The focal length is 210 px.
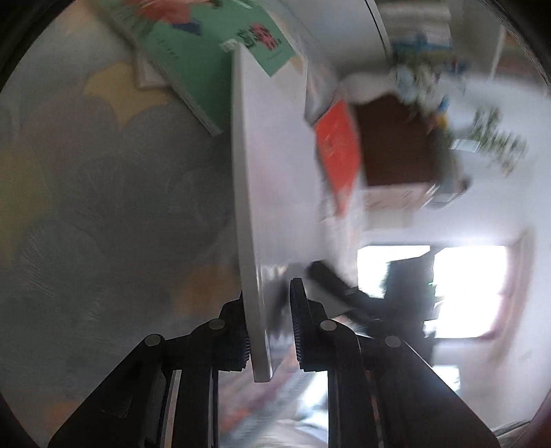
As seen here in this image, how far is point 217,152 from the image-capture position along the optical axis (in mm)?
143

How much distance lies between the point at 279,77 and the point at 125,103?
18.5 cm

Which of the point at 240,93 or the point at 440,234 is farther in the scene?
the point at 440,234

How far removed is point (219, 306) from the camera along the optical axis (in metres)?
0.14

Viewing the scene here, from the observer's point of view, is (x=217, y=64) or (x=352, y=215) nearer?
(x=217, y=64)

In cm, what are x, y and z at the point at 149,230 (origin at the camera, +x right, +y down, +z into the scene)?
(-7.0, 0.0, 10.4)

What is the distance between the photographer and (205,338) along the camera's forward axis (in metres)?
0.07

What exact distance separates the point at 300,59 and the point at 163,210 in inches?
12.95

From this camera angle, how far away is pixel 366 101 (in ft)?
1.58

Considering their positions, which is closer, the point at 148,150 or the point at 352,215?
the point at 148,150

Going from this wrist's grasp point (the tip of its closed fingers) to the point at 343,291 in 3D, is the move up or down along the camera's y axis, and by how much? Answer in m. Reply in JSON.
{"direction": "down", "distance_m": 0.028}

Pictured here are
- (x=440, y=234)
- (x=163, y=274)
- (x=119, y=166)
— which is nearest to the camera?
(x=119, y=166)

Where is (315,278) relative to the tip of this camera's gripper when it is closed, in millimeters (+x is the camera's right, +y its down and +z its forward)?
(39, 10, 61)

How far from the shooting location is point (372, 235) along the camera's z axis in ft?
6.16

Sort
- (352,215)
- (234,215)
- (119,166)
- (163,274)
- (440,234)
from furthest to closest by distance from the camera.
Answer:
(440,234)
(352,215)
(234,215)
(163,274)
(119,166)

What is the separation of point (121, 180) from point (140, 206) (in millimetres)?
19

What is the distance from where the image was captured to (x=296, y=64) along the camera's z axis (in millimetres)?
247

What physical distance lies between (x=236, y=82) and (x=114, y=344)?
0.16 meters

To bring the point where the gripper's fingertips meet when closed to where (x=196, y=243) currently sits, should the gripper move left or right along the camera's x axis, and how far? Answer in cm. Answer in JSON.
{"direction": "left", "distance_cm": 5.0}

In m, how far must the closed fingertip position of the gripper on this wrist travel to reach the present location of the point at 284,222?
0.04

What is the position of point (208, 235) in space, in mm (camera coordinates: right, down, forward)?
(-45, 4, 139)

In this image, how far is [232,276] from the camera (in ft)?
0.52

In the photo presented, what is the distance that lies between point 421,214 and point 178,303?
2033 mm

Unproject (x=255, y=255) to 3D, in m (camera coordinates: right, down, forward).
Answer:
(-0.008, 0.011, 0.088)

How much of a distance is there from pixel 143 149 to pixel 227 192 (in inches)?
2.77

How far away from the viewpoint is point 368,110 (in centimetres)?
56.1

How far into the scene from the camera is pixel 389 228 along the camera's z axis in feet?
5.82
